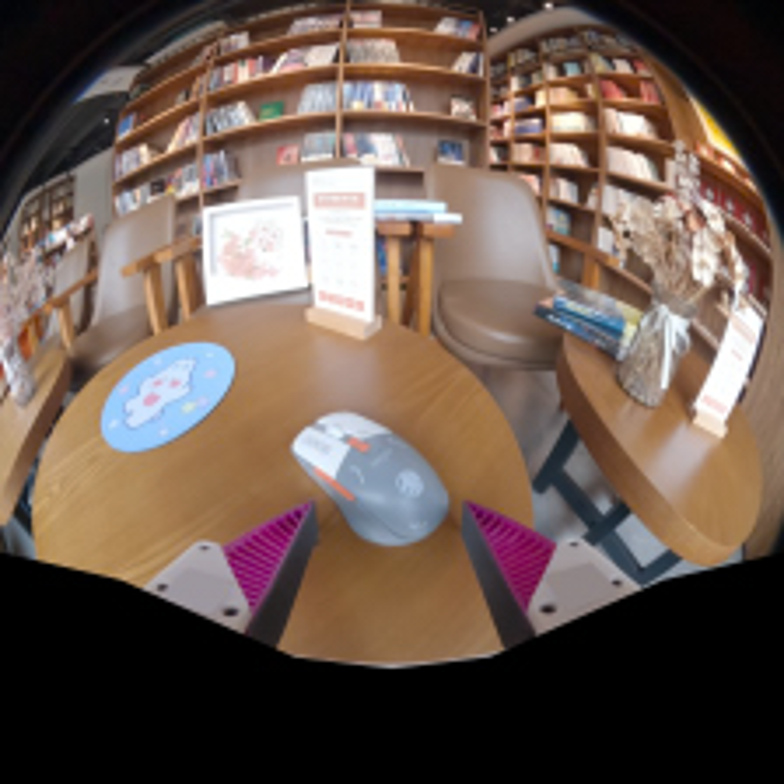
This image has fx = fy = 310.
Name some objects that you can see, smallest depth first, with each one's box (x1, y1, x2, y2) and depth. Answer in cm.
gray computer mouse: [290, 413, 448, 546], 18.0 cm
round blue mouse pad: [102, 343, 234, 452], 28.7 cm
menu sign stand: [304, 168, 382, 340], 30.3 cm
book: [550, 280, 644, 343], 41.5 cm
book: [536, 298, 626, 360], 45.3 cm
white framed picture: [203, 196, 308, 304], 70.8 cm
brown leather chair: [424, 164, 564, 371], 93.2 cm
book: [438, 140, 466, 164], 141.7 cm
book: [276, 144, 301, 164], 142.1 cm

